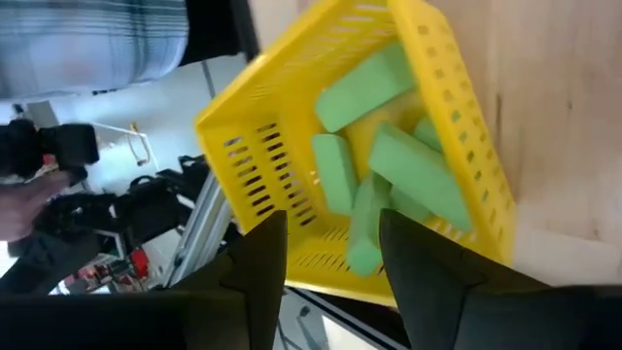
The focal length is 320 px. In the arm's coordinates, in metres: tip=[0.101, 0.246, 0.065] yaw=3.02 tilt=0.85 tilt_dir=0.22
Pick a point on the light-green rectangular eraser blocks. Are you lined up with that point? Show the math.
Light-green rectangular eraser blocks: at (334, 170)
Going straight down, the gripper lands at: (422, 166)
Error right in the picture ≈ -0.052 m
Error up in the picture ≈ -0.029 m
Picture right, in the arm's axes = (cos(yaw), sin(yaw)) = (cos(3.02), sin(3.02)) = (-0.993, 0.121)
Picture up, in the arm's axes = (-sin(yaw), cos(yaw)) = (-0.121, -0.993)
Move = error right × picture right + error up × picture up = -0.052 × (-0.993, 0.121) + (-0.029) × (-0.121, -0.993) = (0.055, 0.023) m
New position = tip + move = (0.101, 0.246) + (0.055, 0.023) = (0.156, 0.269) m
Distance to move = √(0.055² + 0.023²) = 0.060 m
Lined up (within 0.02 m)? 0.060 ≥ 0.02, so no
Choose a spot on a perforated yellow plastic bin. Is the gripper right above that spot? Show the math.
Perforated yellow plastic bin: at (259, 155)
Going straight down, the gripper lands at: (422, 166)
Error right in the picture ≈ -0.104 m
Error up in the picture ≈ -0.034 m, ignoring height (the point only appears above the landing spot because of the viewpoint)
Picture right, in the arm's axes = (cos(yaw), sin(yaw)) = (cos(3.02), sin(3.02)) = (-0.993, 0.121)
Picture up, in the arm's axes = (-sin(yaw), cos(yaw)) = (-0.121, -0.993)
Move = error right × picture right + error up × picture up = -0.104 × (-0.993, 0.121) + (-0.034) × (-0.121, -0.993) = (0.107, 0.021) m
New position = tip + move = (0.101, 0.246) + (0.107, 0.021) = (0.208, 0.267) m
Distance to move = √(0.107² + 0.021²) = 0.109 m
Lined up (within 0.02 m)? 0.109 ≥ 0.02, so no
